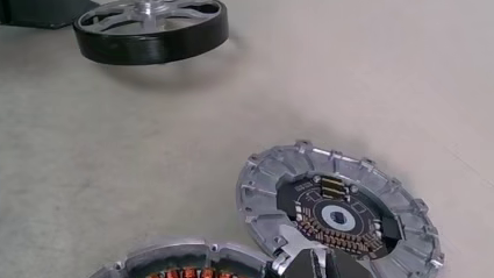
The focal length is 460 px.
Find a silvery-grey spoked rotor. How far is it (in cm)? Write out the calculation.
Position in the image: (305, 197)
Edge pixels: (237, 191), (438, 245)
Size in the image = √((438 − 237)² + (245 − 191)²) = 208 px
Real size ≈ 8.6 cm
Distance from the camera = focal length × real size ÷ size in the image = 460 × 8.6 ÷ 208 = 19.0 cm
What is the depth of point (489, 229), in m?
0.21
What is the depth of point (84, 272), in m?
0.17
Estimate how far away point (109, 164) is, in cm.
20.9
